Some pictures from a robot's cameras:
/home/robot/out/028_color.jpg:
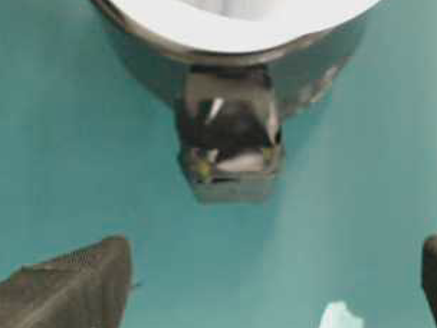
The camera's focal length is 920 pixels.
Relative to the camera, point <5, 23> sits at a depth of 257 mm.
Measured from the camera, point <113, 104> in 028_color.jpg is 251 mm away.
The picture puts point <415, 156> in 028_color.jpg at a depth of 244 mm.
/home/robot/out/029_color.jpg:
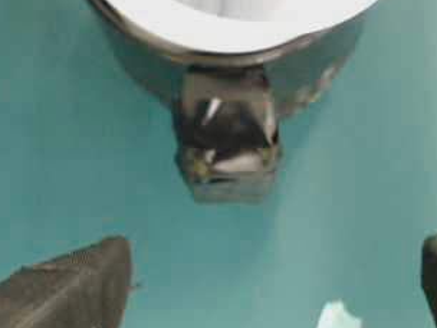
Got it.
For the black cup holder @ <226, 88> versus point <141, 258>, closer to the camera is the black cup holder @ <226, 88>.
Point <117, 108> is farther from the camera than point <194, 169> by 65 mm.
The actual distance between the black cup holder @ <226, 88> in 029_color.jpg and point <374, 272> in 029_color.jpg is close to 77 mm.
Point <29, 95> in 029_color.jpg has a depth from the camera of 253 mm.
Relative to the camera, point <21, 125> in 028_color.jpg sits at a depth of 251 mm.
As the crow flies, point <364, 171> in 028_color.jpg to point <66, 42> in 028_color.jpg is 88 mm.
